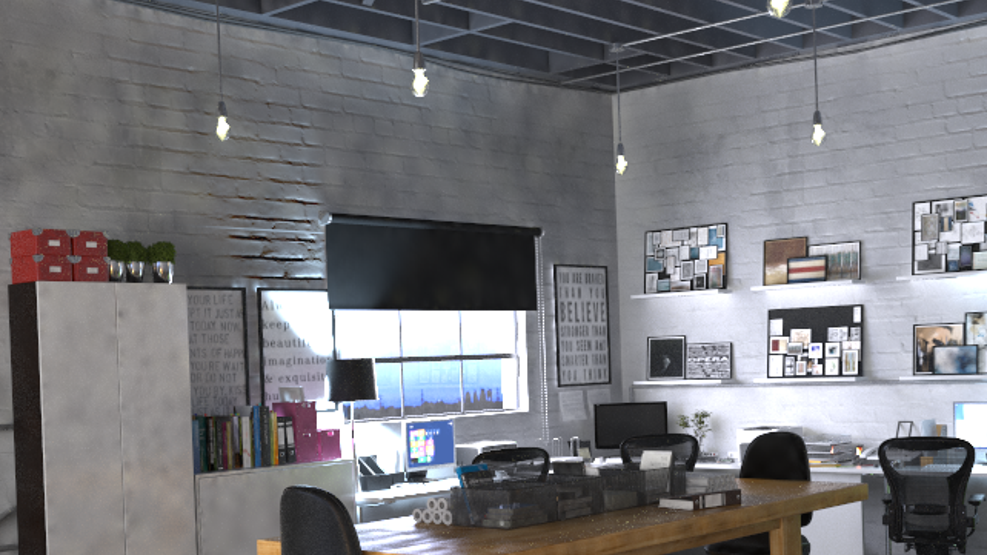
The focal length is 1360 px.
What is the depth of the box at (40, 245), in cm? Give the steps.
Edge pixels: (10, 244), (71, 244)
Real size ≈ 30.3 cm
Apparent size = 71 − 10 = 61 px
Distance from the camera = focal length × real size / apparent size = 1360 × 30.3 / 61 = 675.5 cm
